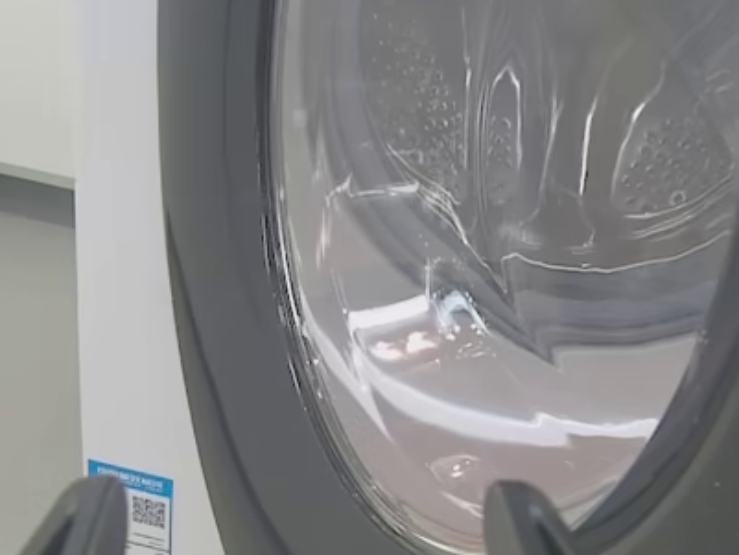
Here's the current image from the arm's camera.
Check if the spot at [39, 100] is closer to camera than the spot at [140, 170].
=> Nope.
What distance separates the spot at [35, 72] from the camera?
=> 110.5 cm.
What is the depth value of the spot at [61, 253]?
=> 119.2 cm.
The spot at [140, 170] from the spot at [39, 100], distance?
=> 68.4 cm.
